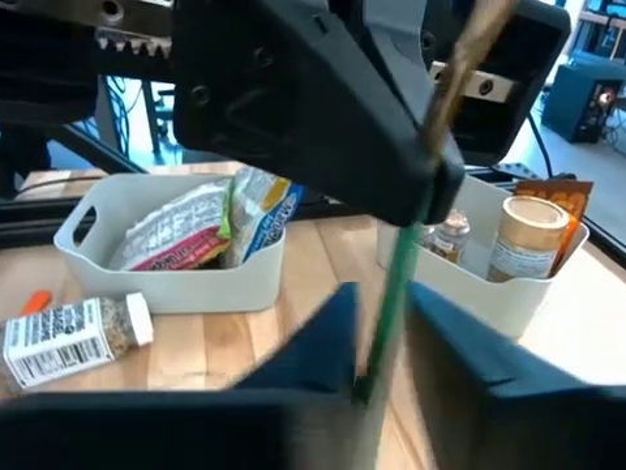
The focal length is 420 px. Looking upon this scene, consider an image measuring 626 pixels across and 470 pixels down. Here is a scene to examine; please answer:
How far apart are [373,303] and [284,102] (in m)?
0.359

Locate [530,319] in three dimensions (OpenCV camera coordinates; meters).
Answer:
(0.202, 0.078, 0.382)

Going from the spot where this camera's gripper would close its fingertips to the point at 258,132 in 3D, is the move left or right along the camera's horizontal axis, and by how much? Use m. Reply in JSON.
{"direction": "left", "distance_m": 0.032}

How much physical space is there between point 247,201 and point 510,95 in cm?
27.4

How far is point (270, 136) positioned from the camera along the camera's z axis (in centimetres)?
9.9

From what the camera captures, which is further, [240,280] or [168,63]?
[240,280]

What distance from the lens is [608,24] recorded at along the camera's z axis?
2.834 meters

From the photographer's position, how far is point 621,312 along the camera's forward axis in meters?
0.428

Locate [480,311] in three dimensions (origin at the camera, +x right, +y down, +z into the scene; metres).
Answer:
(0.164, 0.075, 0.406)

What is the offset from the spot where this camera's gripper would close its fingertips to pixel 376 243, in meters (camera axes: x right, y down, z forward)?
(0.058, -0.007, 0.412)

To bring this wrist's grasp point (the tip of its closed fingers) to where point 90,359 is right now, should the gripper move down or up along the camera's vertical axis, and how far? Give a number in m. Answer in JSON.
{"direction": "down", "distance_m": 0.082}

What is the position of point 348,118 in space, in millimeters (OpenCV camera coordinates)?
(6, -21, 75)

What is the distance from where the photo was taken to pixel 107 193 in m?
0.435

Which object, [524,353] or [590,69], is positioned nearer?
[524,353]

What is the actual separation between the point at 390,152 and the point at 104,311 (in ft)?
1.154

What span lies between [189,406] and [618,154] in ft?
11.917

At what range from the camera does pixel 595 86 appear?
9.007 feet

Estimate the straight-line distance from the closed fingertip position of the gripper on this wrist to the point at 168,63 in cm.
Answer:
8.9

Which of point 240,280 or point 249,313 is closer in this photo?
point 240,280

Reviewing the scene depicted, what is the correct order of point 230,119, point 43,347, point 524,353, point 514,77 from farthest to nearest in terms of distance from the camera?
point 43,347, point 514,77, point 230,119, point 524,353

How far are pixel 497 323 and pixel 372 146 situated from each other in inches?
14.96

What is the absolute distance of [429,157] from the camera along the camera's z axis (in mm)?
66

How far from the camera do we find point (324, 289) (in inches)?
17.78

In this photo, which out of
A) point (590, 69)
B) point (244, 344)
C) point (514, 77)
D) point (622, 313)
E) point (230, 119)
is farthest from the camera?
point (590, 69)

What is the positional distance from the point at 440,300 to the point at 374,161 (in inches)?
1.43

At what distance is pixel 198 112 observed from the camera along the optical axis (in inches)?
4.39

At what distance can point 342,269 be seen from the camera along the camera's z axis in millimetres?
479
